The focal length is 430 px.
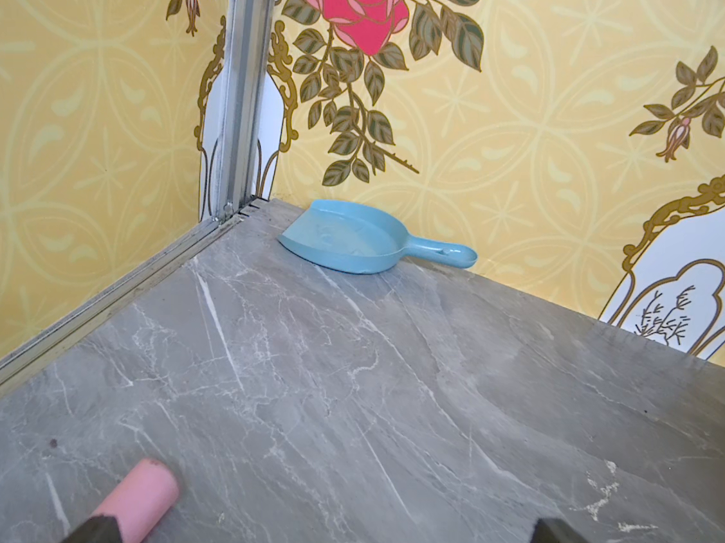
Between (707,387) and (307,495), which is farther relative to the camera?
(707,387)

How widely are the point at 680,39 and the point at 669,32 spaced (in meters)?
0.011

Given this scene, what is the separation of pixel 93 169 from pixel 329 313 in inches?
8.75

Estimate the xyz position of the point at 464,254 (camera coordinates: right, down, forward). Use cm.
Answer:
(10.3, -1.5, 46.6)

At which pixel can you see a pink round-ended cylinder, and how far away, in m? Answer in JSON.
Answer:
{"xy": [144, 501], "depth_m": 0.181}

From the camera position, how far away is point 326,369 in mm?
316

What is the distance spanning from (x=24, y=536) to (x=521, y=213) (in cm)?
49.8

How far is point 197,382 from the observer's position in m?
0.272

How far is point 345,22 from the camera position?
472 mm

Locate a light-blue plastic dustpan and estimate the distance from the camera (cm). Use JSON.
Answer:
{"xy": [345, 241], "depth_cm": 46.1}

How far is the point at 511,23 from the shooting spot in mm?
445

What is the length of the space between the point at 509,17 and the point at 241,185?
1.089ft

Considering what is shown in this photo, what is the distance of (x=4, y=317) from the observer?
0.286m

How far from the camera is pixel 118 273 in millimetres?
394

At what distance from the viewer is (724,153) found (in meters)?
0.450

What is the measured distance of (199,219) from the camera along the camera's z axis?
0.516 meters

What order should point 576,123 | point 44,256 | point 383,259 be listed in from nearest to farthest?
point 44,256, point 383,259, point 576,123

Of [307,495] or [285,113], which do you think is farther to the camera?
[285,113]

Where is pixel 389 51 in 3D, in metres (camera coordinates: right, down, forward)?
(0.025, -0.215, 0.473)
